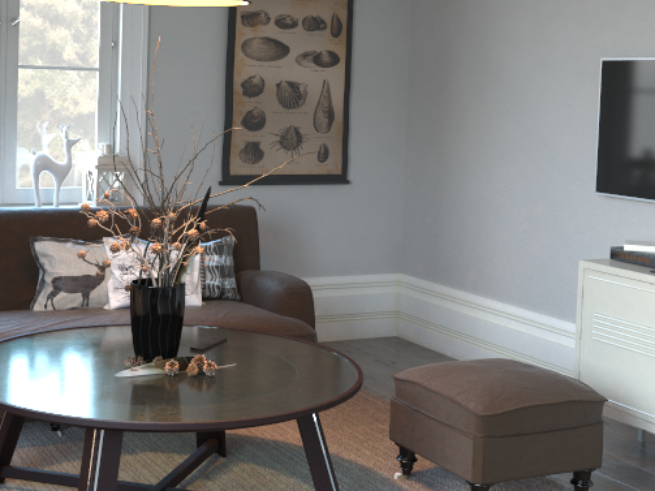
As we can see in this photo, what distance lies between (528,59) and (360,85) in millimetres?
1100

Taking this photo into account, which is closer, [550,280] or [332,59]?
[550,280]

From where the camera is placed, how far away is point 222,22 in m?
5.95

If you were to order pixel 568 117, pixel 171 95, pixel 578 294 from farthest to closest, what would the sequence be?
pixel 171 95 → pixel 568 117 → pixel 578 294

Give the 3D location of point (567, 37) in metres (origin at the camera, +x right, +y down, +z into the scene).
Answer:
(1.12, -0.97, 5.41)

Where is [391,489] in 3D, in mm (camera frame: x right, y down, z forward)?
(218, 843, 4147)

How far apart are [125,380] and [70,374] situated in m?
0.19

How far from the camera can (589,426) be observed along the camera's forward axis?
4.00 meters

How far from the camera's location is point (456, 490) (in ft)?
13.6

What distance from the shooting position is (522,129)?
5.72m

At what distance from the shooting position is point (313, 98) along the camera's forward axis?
6234mm

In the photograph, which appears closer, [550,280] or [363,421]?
[363,421]

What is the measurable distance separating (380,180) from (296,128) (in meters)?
0.64

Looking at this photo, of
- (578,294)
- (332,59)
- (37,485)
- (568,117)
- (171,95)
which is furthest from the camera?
(332,59)

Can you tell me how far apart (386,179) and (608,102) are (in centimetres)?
172

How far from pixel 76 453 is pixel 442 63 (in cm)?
305

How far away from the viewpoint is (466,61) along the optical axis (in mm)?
6083

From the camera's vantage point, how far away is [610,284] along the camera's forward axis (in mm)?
4509

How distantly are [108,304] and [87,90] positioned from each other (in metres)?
1.30

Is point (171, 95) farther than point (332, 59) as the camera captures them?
No

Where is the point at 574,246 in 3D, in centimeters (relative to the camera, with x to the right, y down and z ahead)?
(114, 0, 544)

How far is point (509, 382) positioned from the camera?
3.97 meters

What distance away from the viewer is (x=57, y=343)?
4.01m
